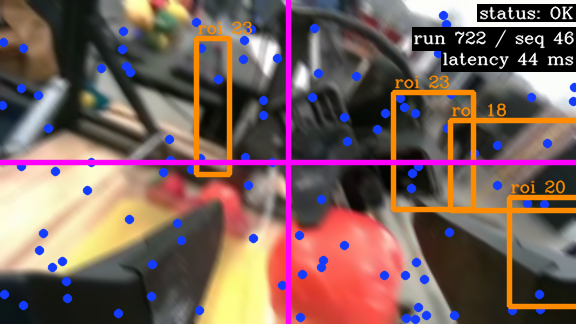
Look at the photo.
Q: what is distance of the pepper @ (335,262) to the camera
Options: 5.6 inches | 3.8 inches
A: 5.6 inches
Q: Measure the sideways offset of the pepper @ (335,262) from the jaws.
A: 0.4 inches right.
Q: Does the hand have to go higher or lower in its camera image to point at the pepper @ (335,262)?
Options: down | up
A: down
